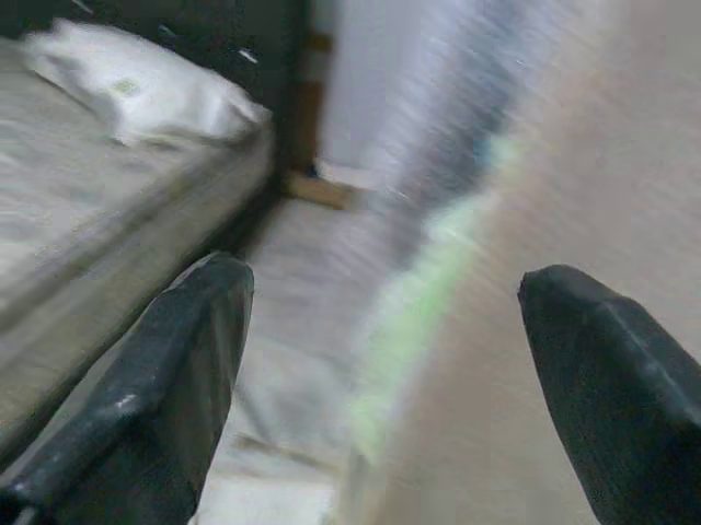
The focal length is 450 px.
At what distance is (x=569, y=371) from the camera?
81mm

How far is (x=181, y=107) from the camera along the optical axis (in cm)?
98.4

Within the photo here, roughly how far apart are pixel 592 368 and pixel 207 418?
64 mm

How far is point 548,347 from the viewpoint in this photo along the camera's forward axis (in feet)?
0.294

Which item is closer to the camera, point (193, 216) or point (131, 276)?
point (131, 276)

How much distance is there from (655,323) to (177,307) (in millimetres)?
76

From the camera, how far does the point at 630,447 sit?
0.064 meters

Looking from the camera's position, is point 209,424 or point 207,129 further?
point 207,129

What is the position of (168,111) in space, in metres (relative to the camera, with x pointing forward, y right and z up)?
(0.966, -0.397, 0.322)

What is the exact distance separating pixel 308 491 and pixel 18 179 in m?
0.757

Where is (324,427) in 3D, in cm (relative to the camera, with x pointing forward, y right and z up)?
(92.0, -5.5, -34.6)

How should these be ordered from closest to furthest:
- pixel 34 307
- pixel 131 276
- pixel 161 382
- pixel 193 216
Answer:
pixel 161 382 → pixel 34 307 → pixel 131 276 → pixel 193 216

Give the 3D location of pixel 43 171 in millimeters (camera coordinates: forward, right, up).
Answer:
(814, -562, 161)

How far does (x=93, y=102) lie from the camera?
1037mm

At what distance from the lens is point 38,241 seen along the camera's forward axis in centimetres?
63.1

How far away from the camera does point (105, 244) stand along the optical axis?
0.716 meters

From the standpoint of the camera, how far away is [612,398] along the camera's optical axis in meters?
0.068

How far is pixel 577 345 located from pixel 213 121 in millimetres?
1072

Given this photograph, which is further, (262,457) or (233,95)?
(233,95)

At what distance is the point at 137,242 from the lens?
78.2 cm

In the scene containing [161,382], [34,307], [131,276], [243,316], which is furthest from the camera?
[131,276]

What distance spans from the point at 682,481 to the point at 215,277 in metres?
0.074
